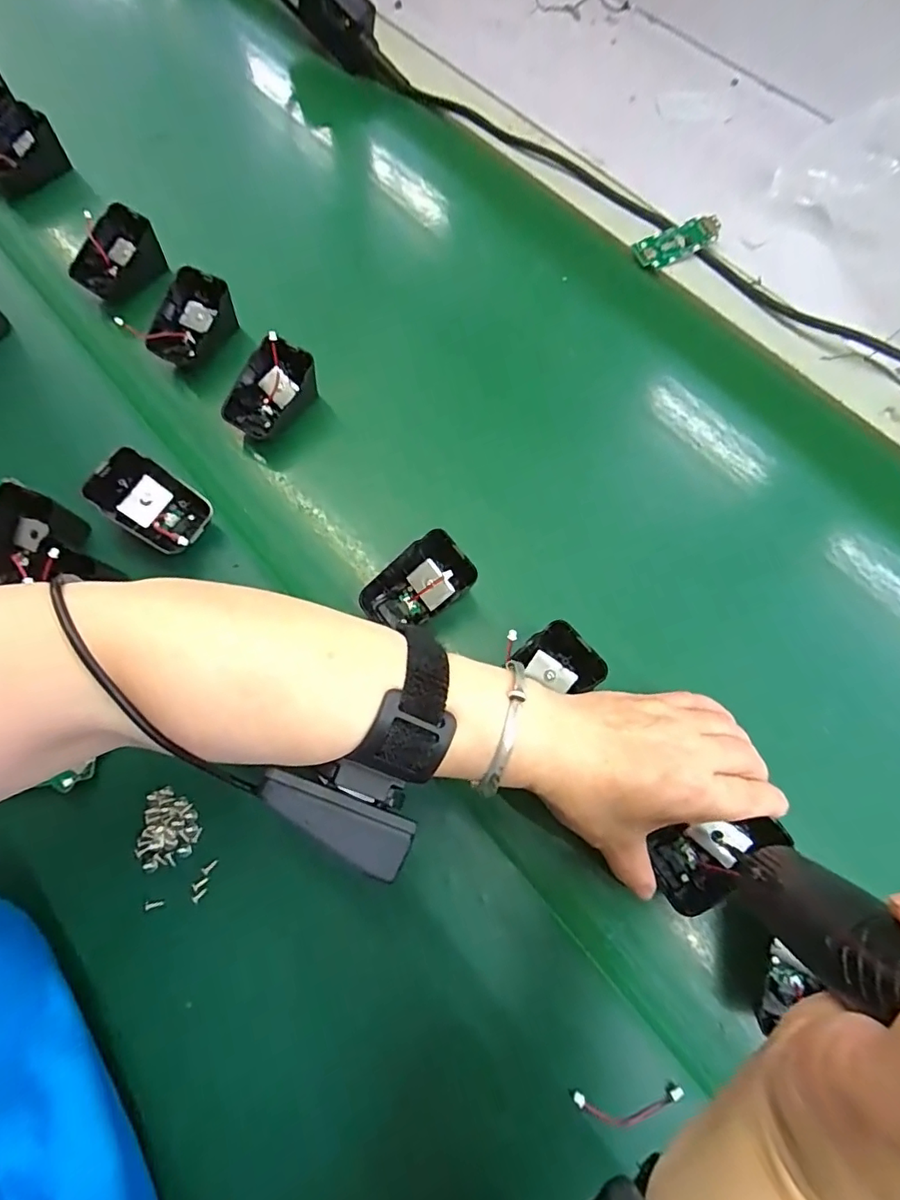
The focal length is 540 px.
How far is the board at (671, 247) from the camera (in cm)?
45.9
